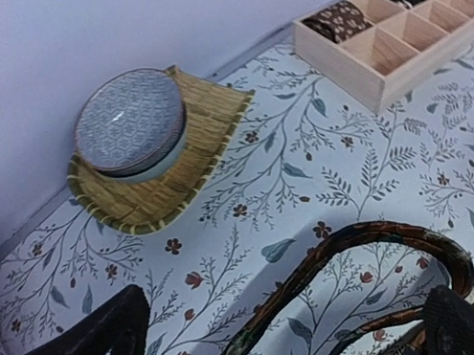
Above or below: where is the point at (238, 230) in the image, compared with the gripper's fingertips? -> Above.
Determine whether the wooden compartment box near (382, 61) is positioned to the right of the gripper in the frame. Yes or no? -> Yes.
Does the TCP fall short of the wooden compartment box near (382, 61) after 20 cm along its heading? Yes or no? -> Yes.
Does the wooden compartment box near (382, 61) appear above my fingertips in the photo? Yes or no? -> Yes.
